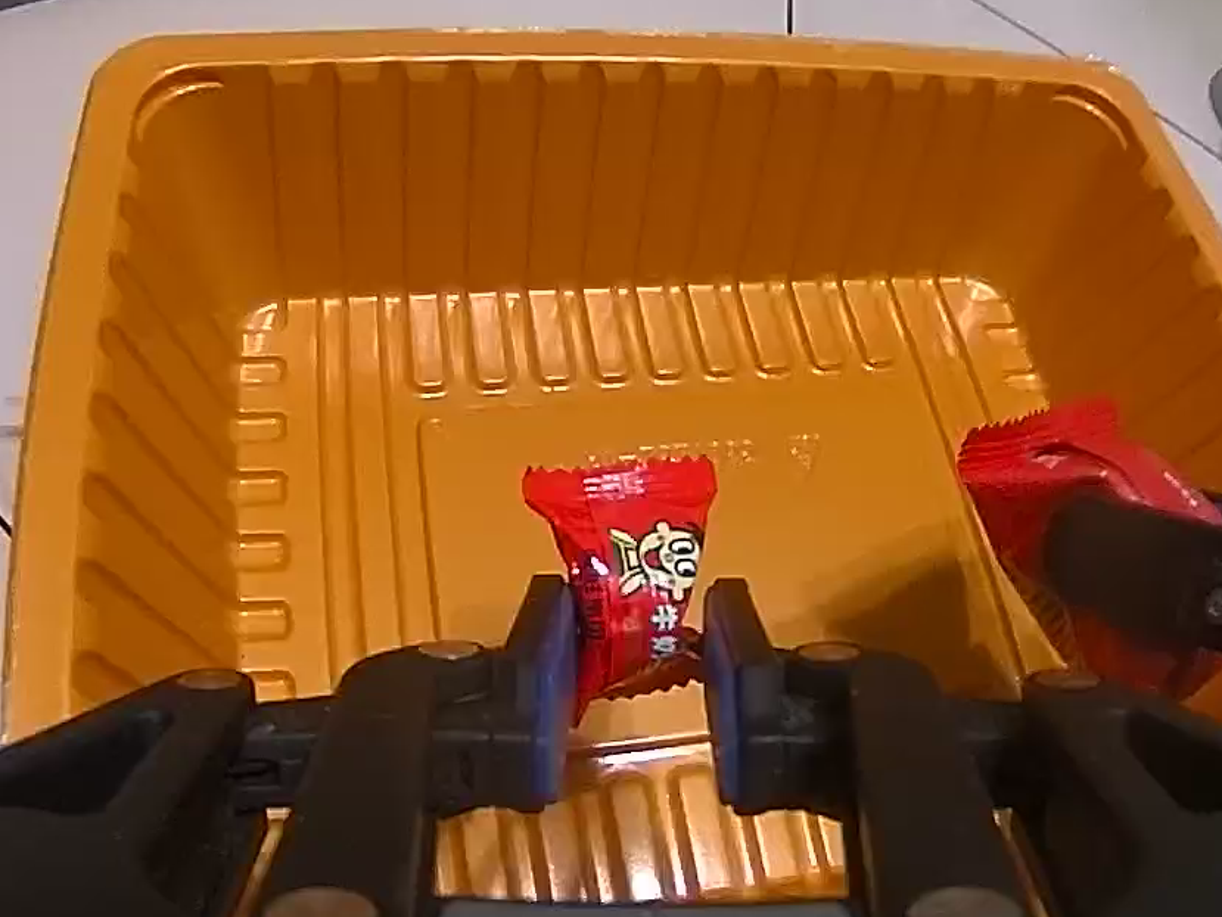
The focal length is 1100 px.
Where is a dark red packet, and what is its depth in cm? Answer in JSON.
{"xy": [627, 522], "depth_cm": 16.1}
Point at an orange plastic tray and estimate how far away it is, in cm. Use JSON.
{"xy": [357, 283], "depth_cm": 27.5}
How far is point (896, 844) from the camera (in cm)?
6.9
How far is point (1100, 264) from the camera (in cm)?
28.8
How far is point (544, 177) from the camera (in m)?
0.269
